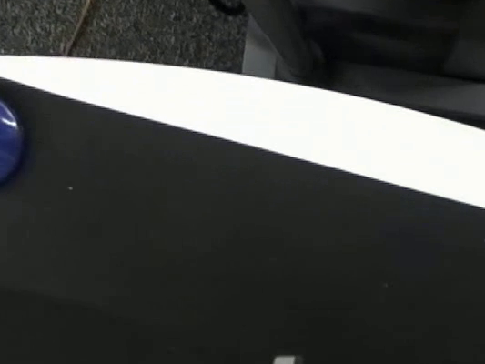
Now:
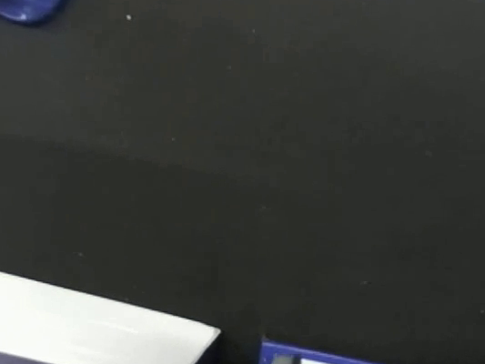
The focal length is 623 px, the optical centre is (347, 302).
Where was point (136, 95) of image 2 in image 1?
[68, 250]
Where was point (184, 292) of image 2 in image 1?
out of view
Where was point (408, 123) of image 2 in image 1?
[297, 286]
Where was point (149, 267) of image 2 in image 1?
out of view
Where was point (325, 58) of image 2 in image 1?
[231, 232]
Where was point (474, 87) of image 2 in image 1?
[350, 261]
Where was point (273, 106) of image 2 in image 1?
[185, 266]
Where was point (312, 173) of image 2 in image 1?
[215, 322]
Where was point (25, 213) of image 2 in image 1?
out of view
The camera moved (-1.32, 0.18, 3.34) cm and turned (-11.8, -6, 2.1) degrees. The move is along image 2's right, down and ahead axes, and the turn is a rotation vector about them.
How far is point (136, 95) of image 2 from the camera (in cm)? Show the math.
Same point in image 1: (68, 250)
Lens distortion: small
Without the rotation = (68, 250) rotated by (11.8, 6, -2.1) degrees = (131, 131)
Parallax in y = 131 - 95 = 36 px
Pixels from centre = 131 - 302 = -171 px
Depth = (focal length · move down - pixels from centre · move ahead) / parallax = (623 · 0.18 - (-171) · 3.34) / 36 = (112.14 - (-571.14)) / 36 = 683.28 / 36 = 19.0 cm
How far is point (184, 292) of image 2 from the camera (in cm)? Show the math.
Same point in image 1: out of view, so can't triangulate
Estimated depth ≈ 20.8 cm
